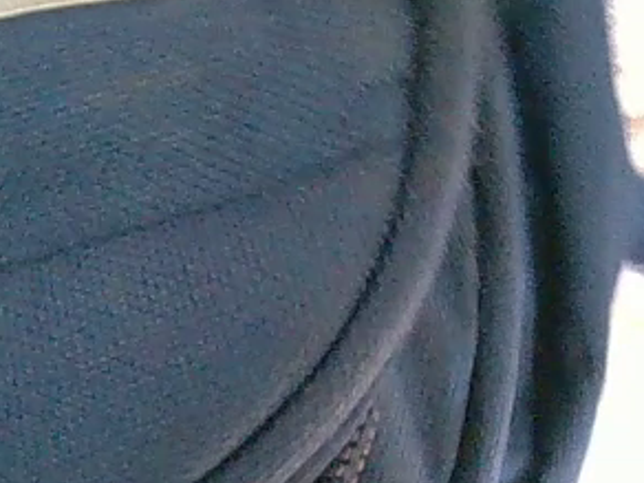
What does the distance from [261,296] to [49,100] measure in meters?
0.027

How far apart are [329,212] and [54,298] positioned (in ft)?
0.089

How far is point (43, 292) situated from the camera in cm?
7.7

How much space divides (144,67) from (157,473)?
0.126ft

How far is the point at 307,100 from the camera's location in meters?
0.086

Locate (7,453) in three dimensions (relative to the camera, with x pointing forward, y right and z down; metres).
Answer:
(0.074, -0.028, 0.019)

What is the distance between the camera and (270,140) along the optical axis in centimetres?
8.4

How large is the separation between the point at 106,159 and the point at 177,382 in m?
0.022

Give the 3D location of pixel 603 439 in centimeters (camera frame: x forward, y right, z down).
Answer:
(22.4, 7.3, 5.1)

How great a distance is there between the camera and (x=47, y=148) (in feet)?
0.261

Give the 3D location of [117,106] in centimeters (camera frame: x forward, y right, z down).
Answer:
(8.2, -1.9, -1.3)

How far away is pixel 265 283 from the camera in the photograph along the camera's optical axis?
80 mm

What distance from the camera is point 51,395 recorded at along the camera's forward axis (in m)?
0.075

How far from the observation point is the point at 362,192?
86 millimetres

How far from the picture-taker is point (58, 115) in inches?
3.17

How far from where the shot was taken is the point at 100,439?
0.076 meters
